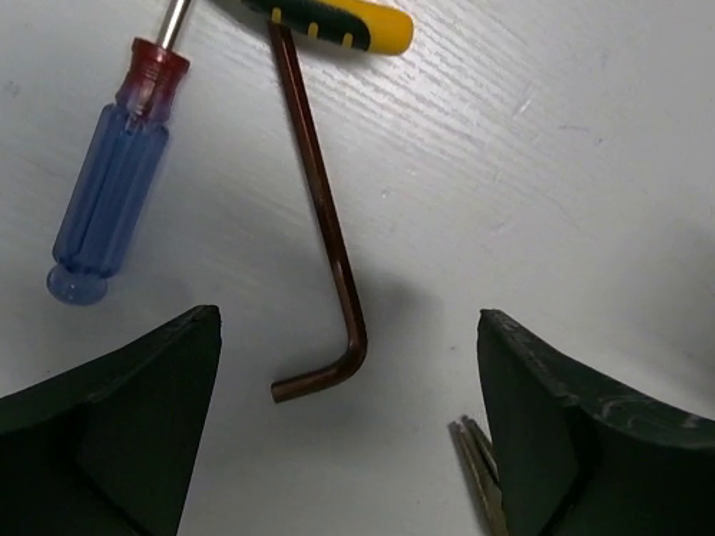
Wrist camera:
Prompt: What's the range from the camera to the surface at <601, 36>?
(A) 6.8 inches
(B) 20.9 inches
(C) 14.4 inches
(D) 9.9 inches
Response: A

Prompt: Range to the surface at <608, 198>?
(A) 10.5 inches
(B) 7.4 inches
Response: B

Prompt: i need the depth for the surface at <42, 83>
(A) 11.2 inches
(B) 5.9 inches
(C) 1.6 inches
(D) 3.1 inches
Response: B

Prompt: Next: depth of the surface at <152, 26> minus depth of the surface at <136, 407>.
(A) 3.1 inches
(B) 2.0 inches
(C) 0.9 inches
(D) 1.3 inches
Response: B

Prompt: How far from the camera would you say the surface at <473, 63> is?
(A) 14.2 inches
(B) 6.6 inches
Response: B

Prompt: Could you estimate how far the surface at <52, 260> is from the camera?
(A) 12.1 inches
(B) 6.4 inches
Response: B

